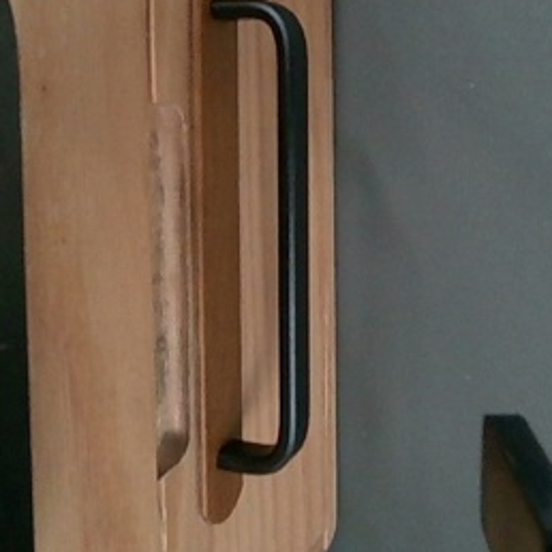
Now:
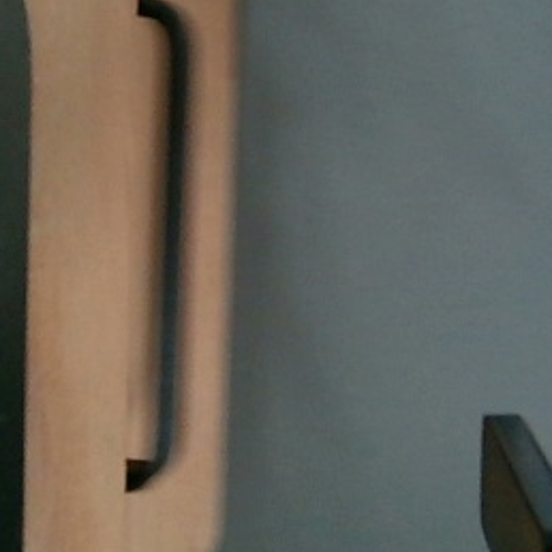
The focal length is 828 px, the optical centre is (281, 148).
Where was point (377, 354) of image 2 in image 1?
[490, 345]
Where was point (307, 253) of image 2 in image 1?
[415, 248]
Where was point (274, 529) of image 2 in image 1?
[393, 521]
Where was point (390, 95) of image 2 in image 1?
[492, 88]
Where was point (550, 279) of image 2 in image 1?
out of view
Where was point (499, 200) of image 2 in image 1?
out of view
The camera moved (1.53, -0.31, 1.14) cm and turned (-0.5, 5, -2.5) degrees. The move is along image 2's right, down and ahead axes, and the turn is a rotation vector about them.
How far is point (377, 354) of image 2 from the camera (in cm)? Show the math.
Match in image 1: (490, 345)
Lens distortion: small
Without the rotation = (490, 345) rotated by (0.5, -5, 2.5) degrees = (406, 341)
Disparity in x = 406 - 377 = 29 px
Pixels from centre = 406 - 281 = 125 px
Depth = (focal length × move right - pixels from centre × move ahead) / disparity = (828 × 1.53 - 125 × 1.14) / 29 = (1266.84 - 142.5) / 29 = 1124.34 / 29 = 38.8 cm
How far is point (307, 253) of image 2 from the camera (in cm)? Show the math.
Match in image 1: (415, 248)
Lens distortion: small
Without the rotation = (415, 248) rotated by (0.5, -5, 2.5) degrees = (337, 244)
Disparity in x = 337 - 307 = 30 px
Pixels from centre = 337 - 281 = 56 px
Depth = (focal length × move right - pixels from centre × move ahead) / disparity = (828 × 1.53 - 56 × 1.14) / 30 = (1266.84 - 63.84) / 30 = 1203 / 30 = 40.1 cm
